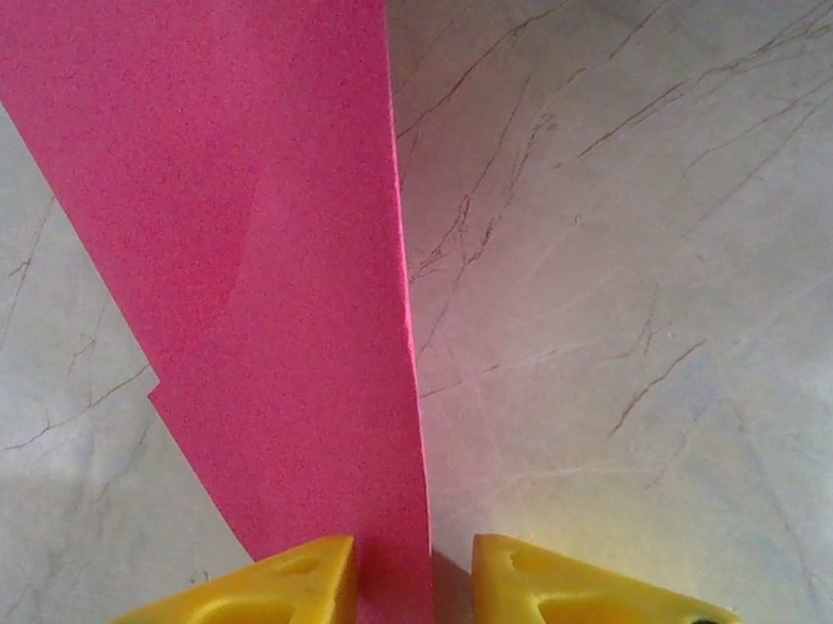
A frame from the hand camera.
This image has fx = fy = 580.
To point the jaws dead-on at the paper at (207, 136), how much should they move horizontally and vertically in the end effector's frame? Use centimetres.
left 4 centimetres / up 6 centimetres

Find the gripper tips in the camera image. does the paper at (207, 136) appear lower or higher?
higher

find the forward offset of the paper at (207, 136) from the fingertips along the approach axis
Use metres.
0.05 metres

